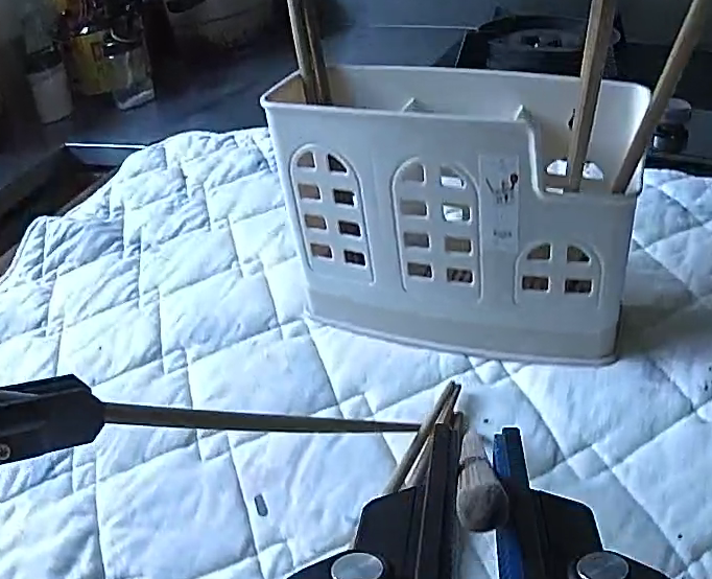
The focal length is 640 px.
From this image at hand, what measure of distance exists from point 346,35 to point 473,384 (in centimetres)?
84.7

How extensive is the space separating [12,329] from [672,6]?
95.5 cm

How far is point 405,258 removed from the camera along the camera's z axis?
0.338 metres

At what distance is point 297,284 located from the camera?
1.422ft

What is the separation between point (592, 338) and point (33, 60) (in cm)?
91.0

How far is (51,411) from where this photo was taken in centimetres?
18.3

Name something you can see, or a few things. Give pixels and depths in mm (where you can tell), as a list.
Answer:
- light chopstick (478,484)
- white plastic utensil holder (459,223): 310 mm
- dark chopstick (261,421)

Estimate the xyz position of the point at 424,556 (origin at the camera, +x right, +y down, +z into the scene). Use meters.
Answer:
(0.008, 0.037, 0.083)

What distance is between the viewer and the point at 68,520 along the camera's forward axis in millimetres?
295

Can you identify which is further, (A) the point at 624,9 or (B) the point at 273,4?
(B) the point at 273,4

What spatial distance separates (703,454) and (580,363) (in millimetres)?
87

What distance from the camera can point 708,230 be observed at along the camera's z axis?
1.381 ft

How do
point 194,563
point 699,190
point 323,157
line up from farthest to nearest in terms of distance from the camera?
1. point 699,190
2. point 323,157
3. point 194,563

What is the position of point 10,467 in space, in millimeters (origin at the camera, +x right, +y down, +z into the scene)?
(-206, 102, 329)

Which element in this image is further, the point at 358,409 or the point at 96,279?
the point at 96,279

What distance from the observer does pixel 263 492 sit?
0.982 ft

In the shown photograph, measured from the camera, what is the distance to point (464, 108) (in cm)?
33.5

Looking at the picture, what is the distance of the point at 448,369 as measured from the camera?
351 millimetres
